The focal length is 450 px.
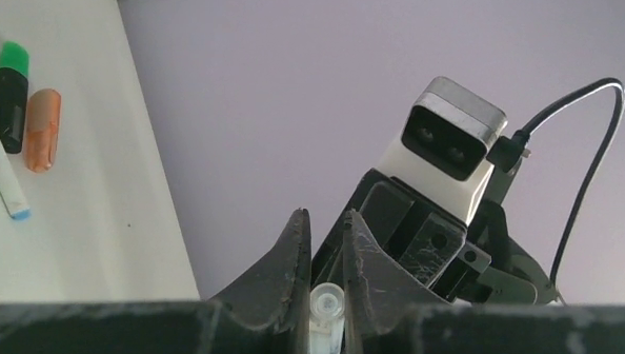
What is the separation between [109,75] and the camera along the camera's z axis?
0.647 metres

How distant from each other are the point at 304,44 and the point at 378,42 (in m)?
0.132

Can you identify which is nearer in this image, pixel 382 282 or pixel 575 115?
pixel 382 282

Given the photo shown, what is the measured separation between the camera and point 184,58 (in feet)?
2.667

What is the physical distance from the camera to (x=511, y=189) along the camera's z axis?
2.471 ft

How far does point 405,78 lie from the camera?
0.794 metres

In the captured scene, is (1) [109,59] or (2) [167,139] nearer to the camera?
(1) [109,59]

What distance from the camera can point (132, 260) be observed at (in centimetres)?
53.5

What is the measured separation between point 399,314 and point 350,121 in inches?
28.68

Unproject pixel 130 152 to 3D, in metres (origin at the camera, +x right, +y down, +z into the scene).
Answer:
(-0.249, -0.034, 0.632)

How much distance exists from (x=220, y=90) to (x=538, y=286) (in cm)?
62.9

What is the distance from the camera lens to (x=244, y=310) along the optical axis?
0.074 m

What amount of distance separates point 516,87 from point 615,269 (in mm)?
351

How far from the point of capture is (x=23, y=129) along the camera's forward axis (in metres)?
0.391

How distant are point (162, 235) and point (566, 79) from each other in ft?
2.381

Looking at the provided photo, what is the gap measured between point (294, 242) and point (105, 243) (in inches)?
17.01

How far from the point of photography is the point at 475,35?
0.797 meters

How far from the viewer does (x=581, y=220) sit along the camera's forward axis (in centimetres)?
75.0

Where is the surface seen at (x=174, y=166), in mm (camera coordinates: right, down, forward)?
(-237, -17, 788)

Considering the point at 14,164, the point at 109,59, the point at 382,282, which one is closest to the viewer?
the point at 382,282

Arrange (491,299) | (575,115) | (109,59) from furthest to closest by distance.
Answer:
1. (575,115)
2. (109,59)
3. (491,299)

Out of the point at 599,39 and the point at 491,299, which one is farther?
the point at 599,39

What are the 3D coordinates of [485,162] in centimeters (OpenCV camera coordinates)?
(8.8, -0.7, 22.5)
